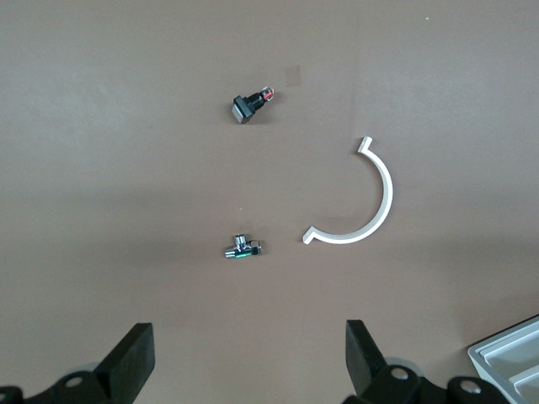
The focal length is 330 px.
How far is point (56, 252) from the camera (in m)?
0.557
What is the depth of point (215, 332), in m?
0.583
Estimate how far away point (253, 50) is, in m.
0.493
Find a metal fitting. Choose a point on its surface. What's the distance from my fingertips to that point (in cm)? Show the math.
Where the fingertips would meet: pixel (251, 329), depth ≈ 16.4 cm
Metal fitting: pixel (244, 248), depth ≈ 53.8 cm
Forward = object depth - fingertip depth = 53.8 - 16.4 = 37.4 cm
Right of the fingertips ≈ -3.5 cm
Down from the fingertips ≈ 0.9 cm
Distance = √(forward² + right² + down²) = √(37.4² + (-3.5)² + 0.9²) = 37.6 cm
